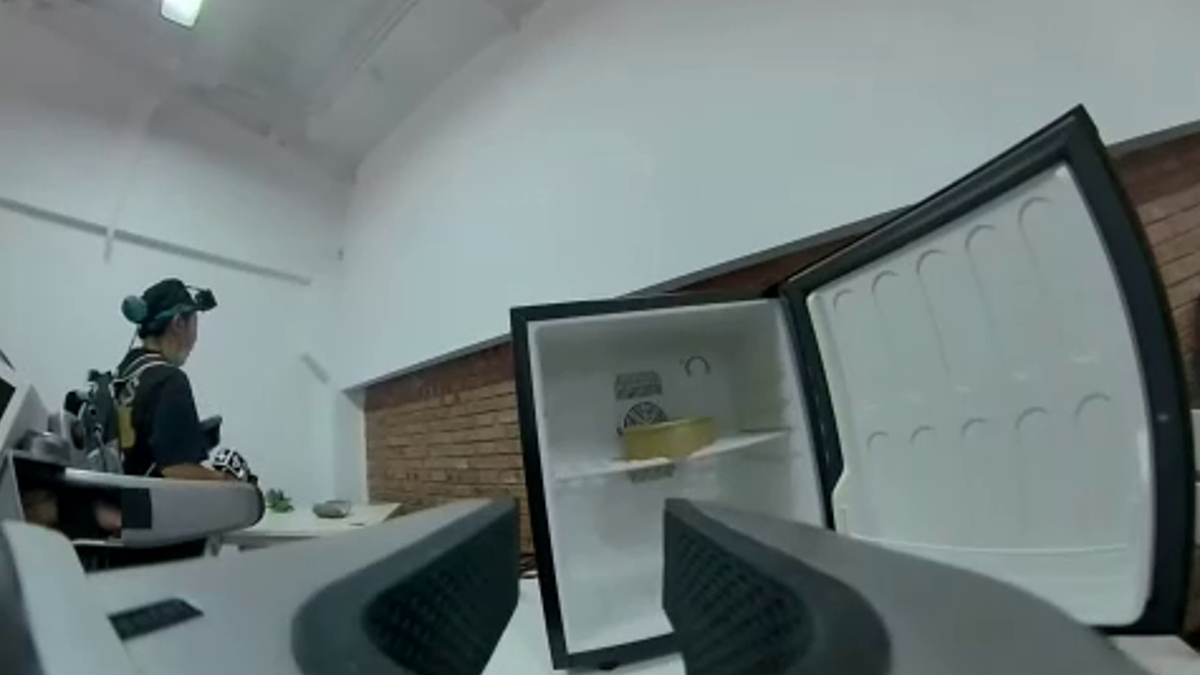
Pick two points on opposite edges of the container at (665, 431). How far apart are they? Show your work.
Physical span: about 13.6 cm
Edge pixels: (621, 447), (714, 435)
Span in pixels = sqrt((714 - 621)^2 + (447 - 435)^2) = 94 px
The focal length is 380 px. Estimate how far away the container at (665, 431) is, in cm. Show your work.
Depth = focal length * physical span / span in pixels = 380 * 13.6 / 94 = 55.0 cm
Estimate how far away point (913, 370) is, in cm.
34.6
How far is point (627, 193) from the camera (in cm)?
118.3
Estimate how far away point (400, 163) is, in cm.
210.4
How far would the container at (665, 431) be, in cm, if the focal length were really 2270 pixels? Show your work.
Depth = focal length * physical span / span in pixels = 2270 * 13.6 / 94 = 328.4 cm
